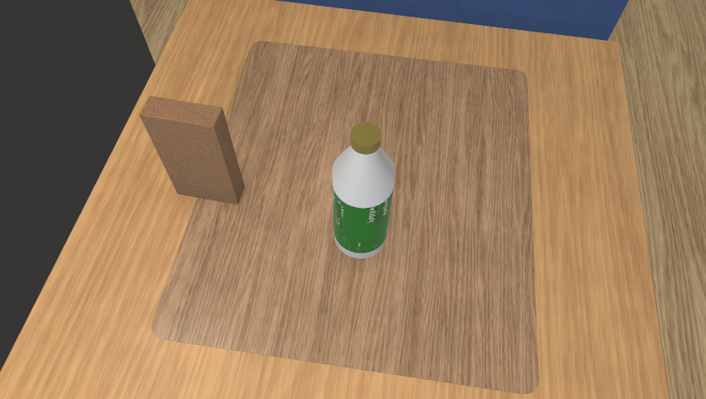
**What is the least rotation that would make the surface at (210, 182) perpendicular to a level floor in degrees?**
approximately 0°

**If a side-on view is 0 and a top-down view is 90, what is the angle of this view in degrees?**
approximately 58°

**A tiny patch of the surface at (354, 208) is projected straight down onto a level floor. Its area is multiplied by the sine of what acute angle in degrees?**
approximately 0°

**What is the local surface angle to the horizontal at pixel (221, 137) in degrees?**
approximately 89°

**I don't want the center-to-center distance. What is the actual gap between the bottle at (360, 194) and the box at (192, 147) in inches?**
approximately 5.3 in

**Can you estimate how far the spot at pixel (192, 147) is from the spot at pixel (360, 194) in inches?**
approximately 8.3 in

